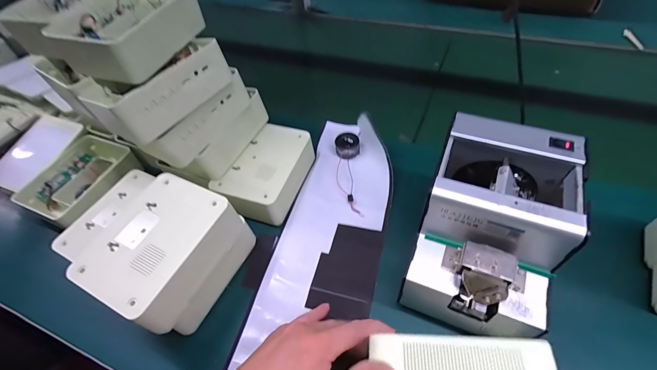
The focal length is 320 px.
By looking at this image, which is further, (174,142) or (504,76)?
(504,76)

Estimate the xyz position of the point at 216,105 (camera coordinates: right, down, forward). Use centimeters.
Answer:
(-14.0, -9.9, 40.2)

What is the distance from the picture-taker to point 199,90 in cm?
37.1

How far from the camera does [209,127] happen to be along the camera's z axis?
402 mm

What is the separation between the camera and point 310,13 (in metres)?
0.818

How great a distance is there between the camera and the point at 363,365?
23.7 cm

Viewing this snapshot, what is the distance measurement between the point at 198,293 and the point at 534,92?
2.291 ft

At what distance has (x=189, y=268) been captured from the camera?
31.7 cm

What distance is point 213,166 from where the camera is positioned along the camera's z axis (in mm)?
430

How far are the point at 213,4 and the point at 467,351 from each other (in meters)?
1.033

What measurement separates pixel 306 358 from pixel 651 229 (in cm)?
42.6

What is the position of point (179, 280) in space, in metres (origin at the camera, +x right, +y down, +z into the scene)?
(-0.143, 0.092, 0.309)

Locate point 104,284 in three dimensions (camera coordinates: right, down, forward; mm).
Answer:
(-212, 94, 304)

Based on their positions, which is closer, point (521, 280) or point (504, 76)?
point (521, 280)

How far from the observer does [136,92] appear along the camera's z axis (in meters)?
0.330

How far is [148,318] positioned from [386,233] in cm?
28.5

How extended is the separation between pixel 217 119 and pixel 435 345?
34.7 cm

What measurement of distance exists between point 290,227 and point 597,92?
653mm

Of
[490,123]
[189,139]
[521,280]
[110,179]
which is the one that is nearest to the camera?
[521,280]

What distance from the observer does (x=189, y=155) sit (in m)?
0.399

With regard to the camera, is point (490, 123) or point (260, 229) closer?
point (490, 123)

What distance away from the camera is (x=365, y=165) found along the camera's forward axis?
50.0 cm

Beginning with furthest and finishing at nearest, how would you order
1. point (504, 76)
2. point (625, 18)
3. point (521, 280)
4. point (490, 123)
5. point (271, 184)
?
point (625, 18) > point (504, 76) > point (271, 184) > point (490, 123) > point (521, 280)
